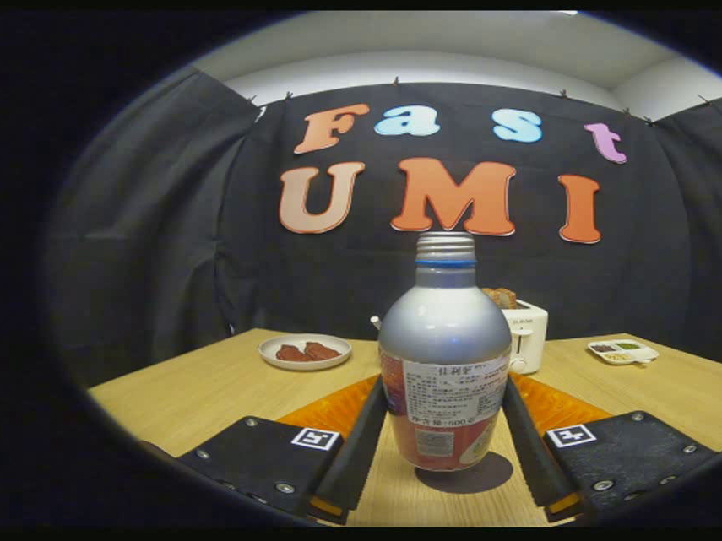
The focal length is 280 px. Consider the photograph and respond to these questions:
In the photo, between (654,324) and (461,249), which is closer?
(461,249)

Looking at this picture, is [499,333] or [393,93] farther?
[393,93]

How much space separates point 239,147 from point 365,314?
98.5 centimetres

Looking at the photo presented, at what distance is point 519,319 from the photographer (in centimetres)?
40.1

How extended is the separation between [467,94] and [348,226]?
2.311 ft

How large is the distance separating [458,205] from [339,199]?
1.290ft

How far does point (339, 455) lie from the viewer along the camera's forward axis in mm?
72

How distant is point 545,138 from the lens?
26.25 inches

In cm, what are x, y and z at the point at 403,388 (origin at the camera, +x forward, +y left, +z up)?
(11.2, -1.6, -6.0)

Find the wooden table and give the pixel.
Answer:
[200, 396]

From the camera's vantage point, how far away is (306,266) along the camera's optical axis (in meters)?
0.968

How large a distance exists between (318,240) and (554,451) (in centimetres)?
93.5

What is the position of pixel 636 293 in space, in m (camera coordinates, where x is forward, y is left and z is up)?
(0.568, -0.890, -0.080)

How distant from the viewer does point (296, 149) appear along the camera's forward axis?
0.971 metres

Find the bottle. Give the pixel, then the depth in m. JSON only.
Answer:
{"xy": [443, 362], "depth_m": 0.099}

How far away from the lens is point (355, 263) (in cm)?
90.3

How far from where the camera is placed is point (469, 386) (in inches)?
3.87

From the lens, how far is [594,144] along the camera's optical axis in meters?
0.596
